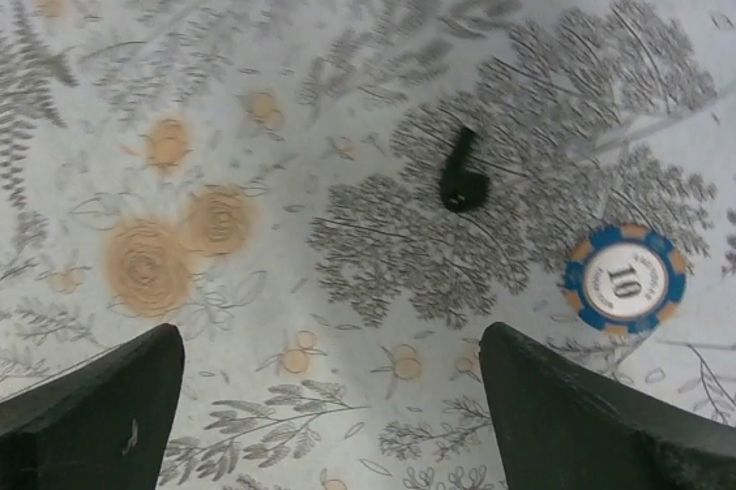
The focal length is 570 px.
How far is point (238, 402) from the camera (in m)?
0.252
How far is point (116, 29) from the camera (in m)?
0.235
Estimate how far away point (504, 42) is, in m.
0.200
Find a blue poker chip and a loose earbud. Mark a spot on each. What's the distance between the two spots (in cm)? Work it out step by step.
Blue poker chip: at (624, 276), depth ≈ 20.2 cm
Loose earbud: at (461, 172), depth ≈ 20.9 cm
Difference in the image plane ≈ 6.9 cm
Depth difference = 20.9 - 20.2 = 0.7 cm
Total distance = √(difference in the image plane² + depth difference²) = √(6.9² + 0.7²) = 6.9 cm
